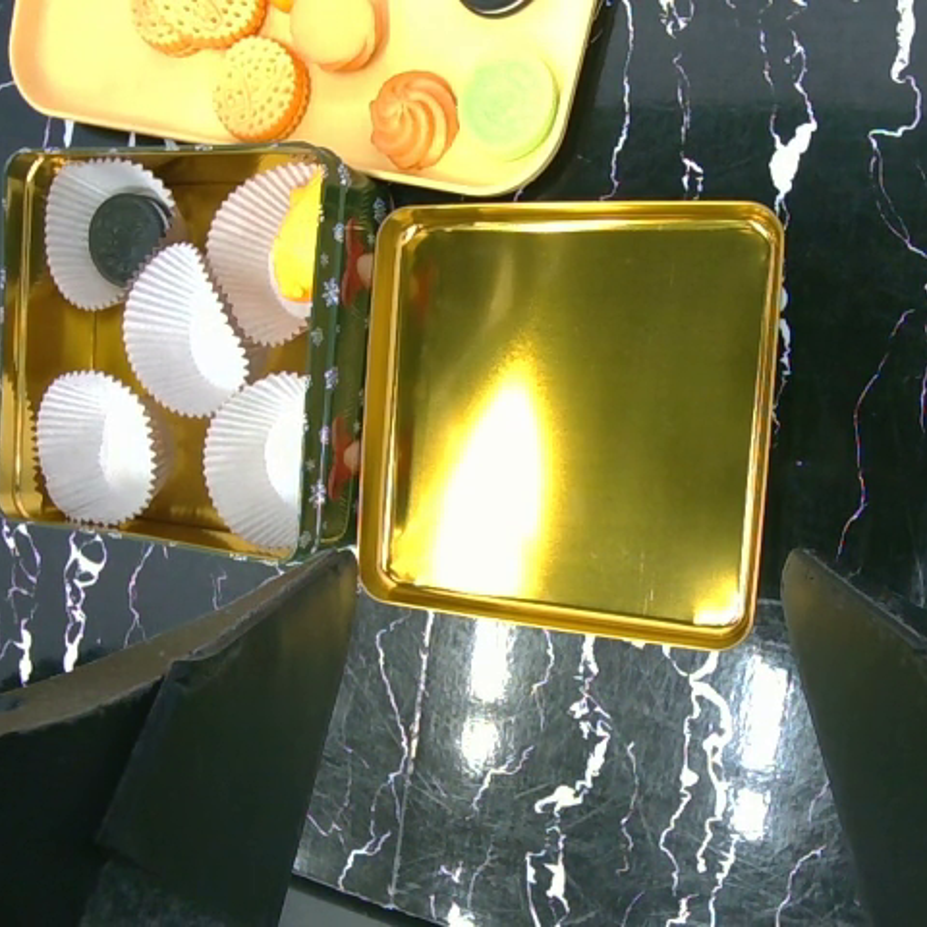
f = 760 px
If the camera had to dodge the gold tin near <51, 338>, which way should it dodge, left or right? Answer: right
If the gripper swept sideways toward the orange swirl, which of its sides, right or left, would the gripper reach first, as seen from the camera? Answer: right
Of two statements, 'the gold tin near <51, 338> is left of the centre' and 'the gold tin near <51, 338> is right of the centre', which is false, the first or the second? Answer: the second
